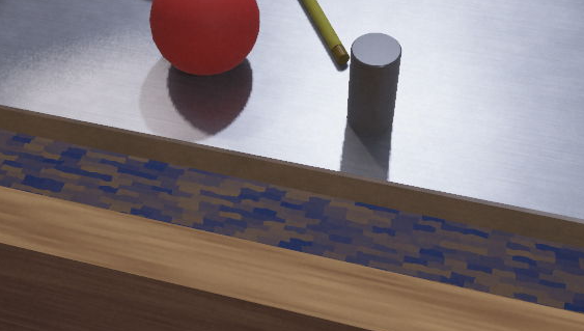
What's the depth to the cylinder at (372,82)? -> 58.8 centimeters
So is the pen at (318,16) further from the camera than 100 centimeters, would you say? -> Nope
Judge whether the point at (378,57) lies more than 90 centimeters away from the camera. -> Nope
